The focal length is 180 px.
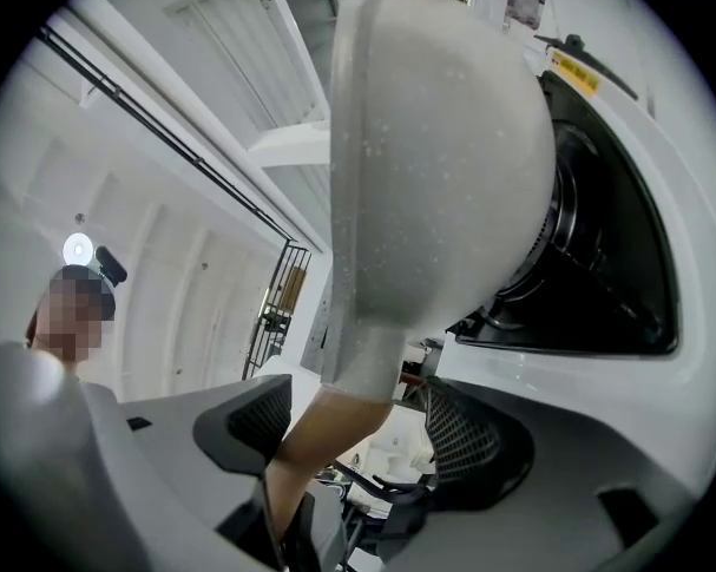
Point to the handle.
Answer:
(317,446)

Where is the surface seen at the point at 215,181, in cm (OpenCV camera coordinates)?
(-191.2, -143.1, 182.3)

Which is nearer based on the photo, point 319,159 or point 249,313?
point 319,159

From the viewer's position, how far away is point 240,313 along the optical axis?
4.968m

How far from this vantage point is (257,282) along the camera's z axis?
541.8 cm

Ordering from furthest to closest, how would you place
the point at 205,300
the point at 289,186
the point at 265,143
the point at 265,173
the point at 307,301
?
the point at 205,300, the point at 307,301, the point at 289,186, the point at 265,173, the point at 265,143

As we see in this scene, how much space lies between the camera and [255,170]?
1.368 m

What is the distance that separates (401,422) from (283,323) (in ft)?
9.583

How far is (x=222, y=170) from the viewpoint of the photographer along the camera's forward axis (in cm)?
124.8

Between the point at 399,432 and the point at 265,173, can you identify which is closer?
the point at 399,432

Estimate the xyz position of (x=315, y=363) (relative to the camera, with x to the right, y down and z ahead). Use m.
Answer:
(-0.913, 1.681, 3.607)

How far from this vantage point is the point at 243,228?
3.537 metres

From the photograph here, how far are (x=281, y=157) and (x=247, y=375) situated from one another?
3.884 m

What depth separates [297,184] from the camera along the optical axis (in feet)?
6.228

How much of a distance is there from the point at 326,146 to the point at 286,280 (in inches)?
119.35

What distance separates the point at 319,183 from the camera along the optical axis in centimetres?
262.7

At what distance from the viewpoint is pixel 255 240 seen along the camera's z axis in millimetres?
3945

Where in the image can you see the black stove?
[600, 260]

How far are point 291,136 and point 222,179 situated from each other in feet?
5.287
